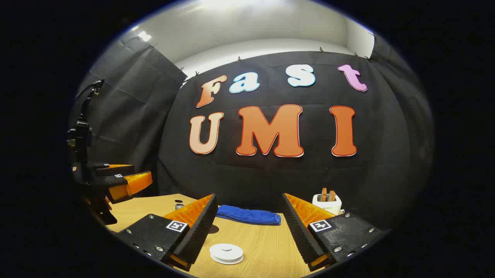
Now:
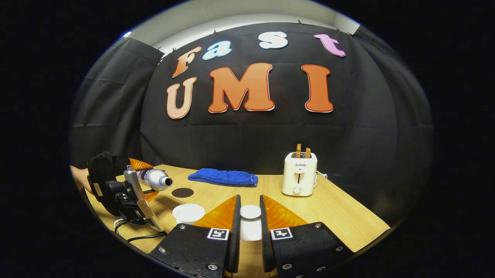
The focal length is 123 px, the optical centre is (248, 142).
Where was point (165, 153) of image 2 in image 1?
[183, 184]
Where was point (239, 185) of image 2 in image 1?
[264, 224]
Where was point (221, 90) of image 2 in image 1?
[251, 132]
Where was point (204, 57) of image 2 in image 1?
[231, 89]
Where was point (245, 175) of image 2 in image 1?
[269, 214]
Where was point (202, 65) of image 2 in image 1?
[228, 98]
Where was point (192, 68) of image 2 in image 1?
[218, 100]
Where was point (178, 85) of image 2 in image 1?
[203, 117]
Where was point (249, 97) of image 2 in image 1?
[279, 142]
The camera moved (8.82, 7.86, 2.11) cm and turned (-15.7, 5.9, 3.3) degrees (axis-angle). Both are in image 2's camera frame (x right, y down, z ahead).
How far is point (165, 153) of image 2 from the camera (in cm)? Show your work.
In image 1: (183, 184)
Lens distortion: too large to triangulate
Estimated depth ≈ 82.7 cm
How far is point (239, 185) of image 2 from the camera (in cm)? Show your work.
In image 1: (264, 224)
Lens distortion: too large to triangulate
Estimated depth ≈ 55.4 cm
